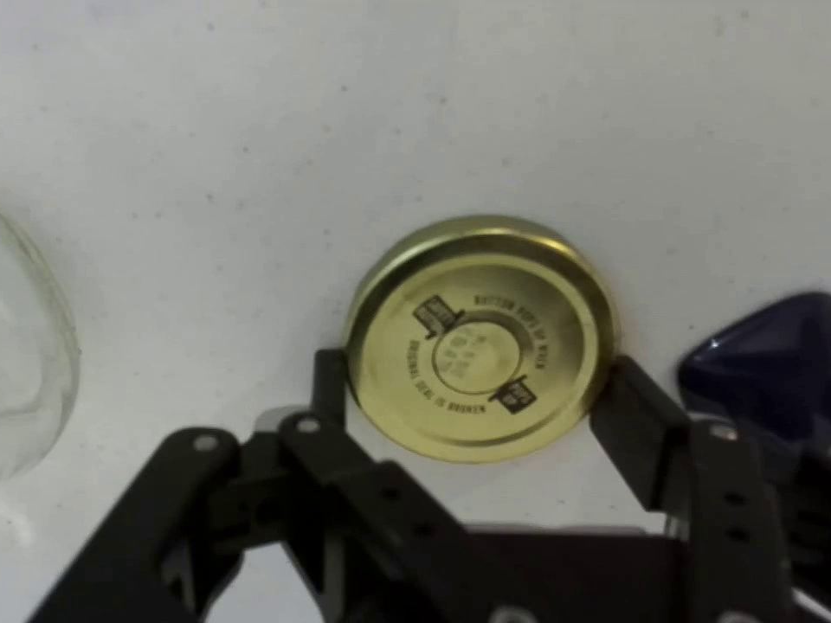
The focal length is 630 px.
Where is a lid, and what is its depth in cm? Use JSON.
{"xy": [479, 346], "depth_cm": 15.3}
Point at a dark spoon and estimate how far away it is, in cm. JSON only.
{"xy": [794, 372], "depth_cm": 15.0}
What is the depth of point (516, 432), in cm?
16.4
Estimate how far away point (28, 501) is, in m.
0.197
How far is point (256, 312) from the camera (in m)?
0.161
